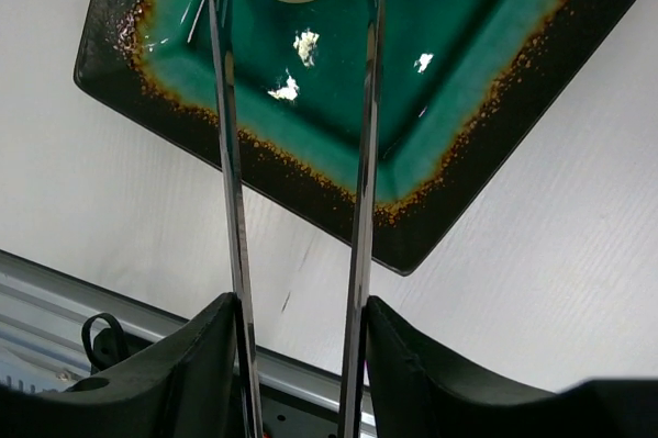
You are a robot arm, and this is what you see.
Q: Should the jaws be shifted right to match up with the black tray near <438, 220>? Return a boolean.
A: true
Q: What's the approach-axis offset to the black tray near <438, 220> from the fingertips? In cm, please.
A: around 7.4 cm
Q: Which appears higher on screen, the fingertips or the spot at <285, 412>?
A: the fingertips
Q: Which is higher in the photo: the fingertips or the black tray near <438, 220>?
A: the black tray near <438, 220>
